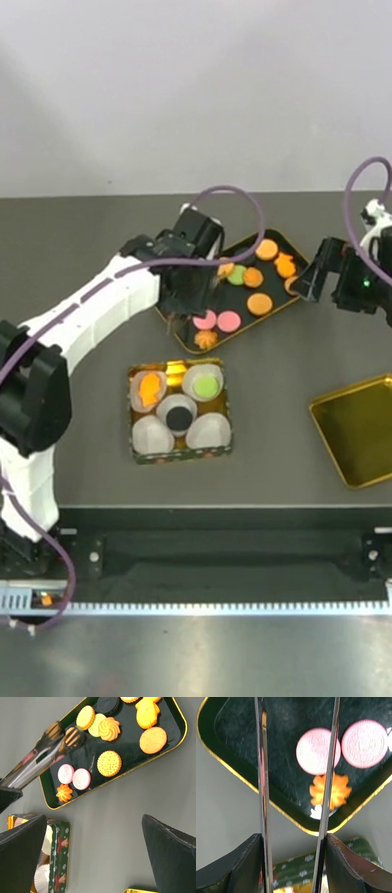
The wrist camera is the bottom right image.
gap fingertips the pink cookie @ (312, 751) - 4.2 inches.
